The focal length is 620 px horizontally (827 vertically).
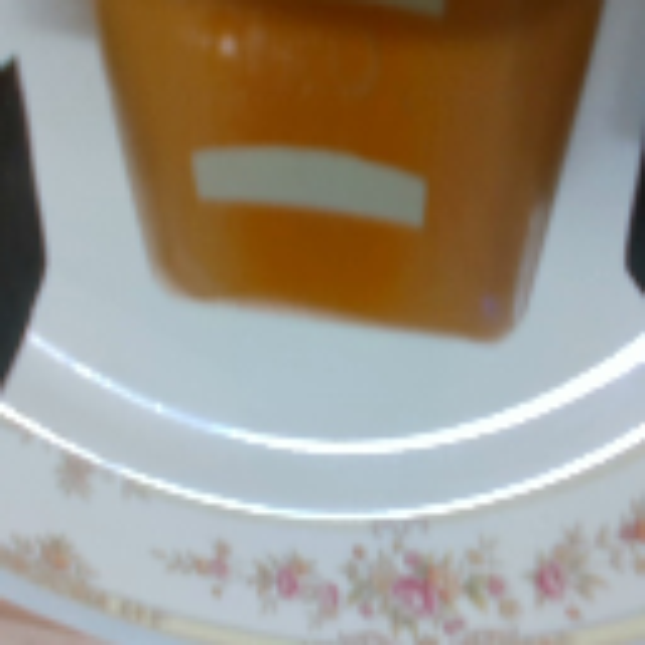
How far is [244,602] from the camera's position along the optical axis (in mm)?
132
